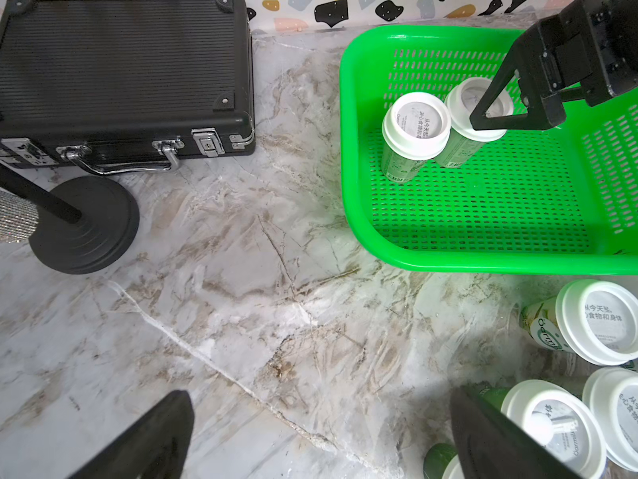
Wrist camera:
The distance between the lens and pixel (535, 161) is 14.4 inches.
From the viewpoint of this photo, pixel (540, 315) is 10.6 inches away.
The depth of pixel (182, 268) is 12.1 inches.
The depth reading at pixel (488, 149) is 14.5 inches.
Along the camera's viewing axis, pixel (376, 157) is 14.1 inches out.
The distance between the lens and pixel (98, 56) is 12.7 inches.
